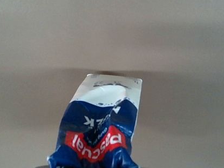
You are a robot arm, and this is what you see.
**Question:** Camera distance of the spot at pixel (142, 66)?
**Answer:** 31.0 cm

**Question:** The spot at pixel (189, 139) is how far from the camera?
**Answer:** 36.0 cm

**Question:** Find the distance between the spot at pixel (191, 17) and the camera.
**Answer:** 28.4 cm

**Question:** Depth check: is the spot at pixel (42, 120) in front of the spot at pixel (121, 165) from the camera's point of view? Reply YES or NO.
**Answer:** NO

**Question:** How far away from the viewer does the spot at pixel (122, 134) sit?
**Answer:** 12.4 cm

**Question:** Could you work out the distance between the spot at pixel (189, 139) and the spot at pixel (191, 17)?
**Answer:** 20.3 cm

